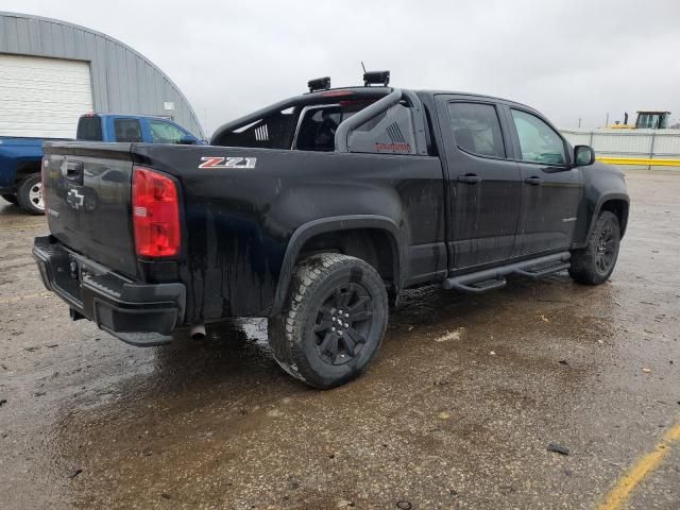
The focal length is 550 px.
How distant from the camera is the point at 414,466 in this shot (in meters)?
2.56

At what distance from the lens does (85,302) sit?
9.53 ft

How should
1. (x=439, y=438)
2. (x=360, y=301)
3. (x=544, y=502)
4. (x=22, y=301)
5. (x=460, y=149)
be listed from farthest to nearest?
(x=22, y=301), (x=460, y=149), (x=360, y=301), (x=439, y=438), (x=544, y=502)

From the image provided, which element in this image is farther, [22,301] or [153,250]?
[22,301]

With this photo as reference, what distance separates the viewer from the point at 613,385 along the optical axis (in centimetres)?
343

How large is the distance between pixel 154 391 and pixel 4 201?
11962 millimetres

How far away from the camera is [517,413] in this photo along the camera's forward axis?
305 cm

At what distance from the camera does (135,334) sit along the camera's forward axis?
2.70 m

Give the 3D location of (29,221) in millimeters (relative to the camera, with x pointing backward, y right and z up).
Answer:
(-9977, -5667, 610)

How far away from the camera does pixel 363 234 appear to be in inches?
141

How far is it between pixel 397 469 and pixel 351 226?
1382 mm

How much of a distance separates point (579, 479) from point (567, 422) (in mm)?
538

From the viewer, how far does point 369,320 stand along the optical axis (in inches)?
137

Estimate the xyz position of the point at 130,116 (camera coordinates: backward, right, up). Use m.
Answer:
(-11.01, -4.22, 2.79)

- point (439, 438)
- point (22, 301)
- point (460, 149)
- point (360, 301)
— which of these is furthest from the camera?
point (22, 301)

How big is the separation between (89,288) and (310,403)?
137cm

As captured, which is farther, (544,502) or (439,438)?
(439,438)

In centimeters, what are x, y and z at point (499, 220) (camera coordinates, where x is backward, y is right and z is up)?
(-440, 129, 28)

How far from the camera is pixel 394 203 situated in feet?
11.6

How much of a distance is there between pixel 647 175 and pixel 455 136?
23756 mm

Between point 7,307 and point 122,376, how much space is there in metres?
2.16

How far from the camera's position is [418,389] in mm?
3365
